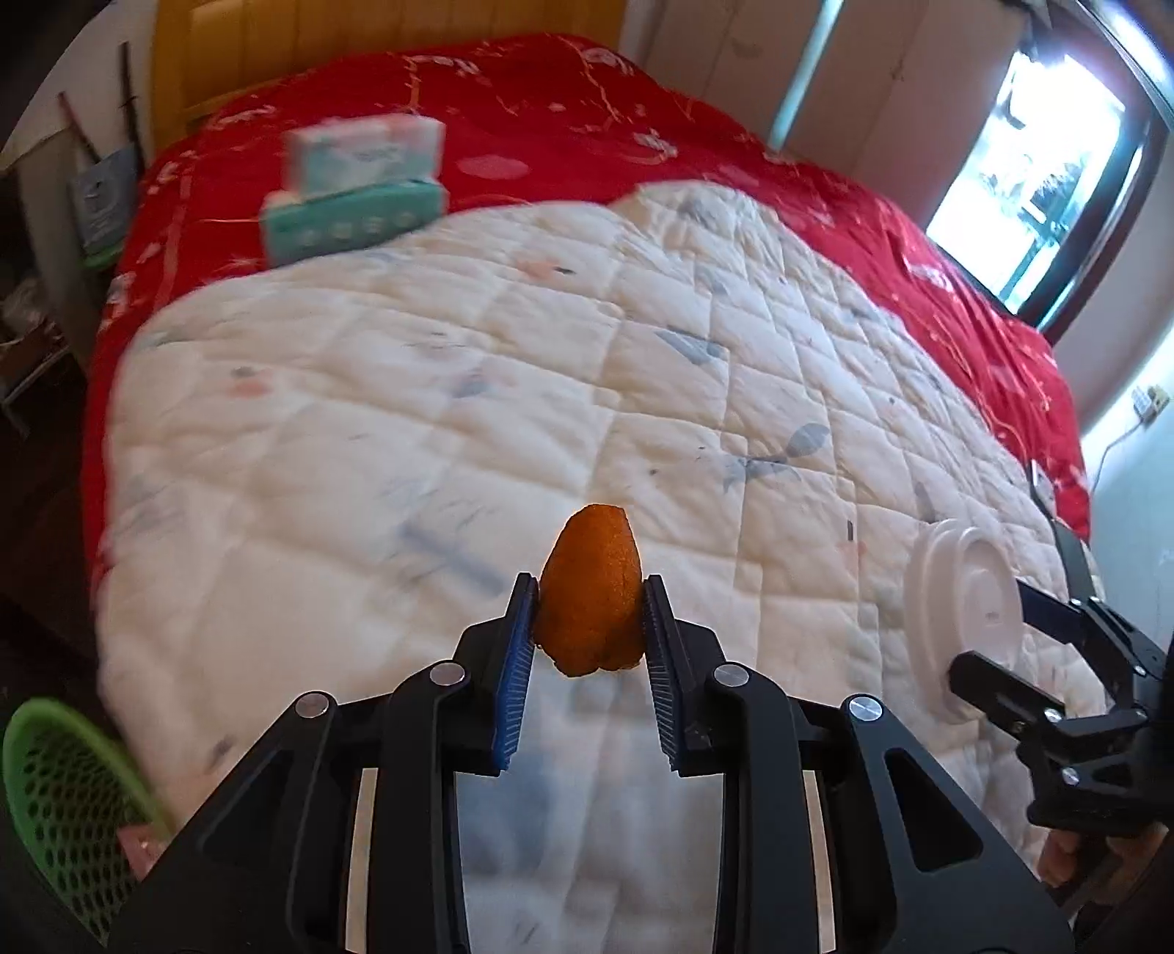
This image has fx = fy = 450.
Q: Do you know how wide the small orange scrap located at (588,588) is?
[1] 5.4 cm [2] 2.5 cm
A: [2]
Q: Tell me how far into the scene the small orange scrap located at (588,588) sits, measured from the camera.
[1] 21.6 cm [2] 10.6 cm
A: [2]
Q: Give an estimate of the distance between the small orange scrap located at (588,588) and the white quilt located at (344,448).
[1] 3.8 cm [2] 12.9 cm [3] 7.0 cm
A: [2]
